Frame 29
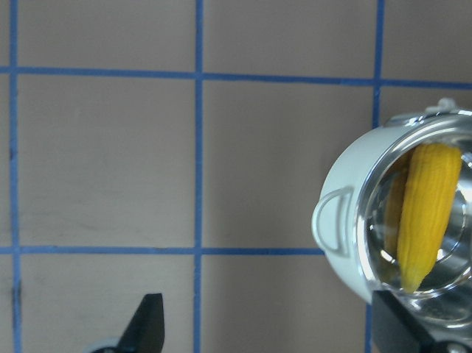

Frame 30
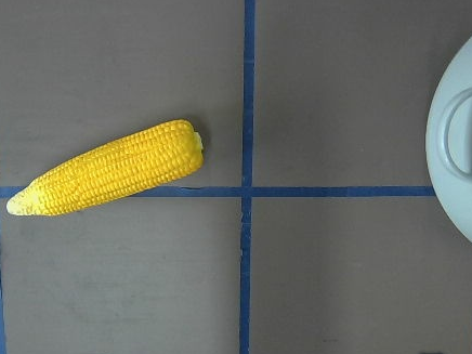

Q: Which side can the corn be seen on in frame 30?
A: left
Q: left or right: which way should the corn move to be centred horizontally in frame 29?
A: left
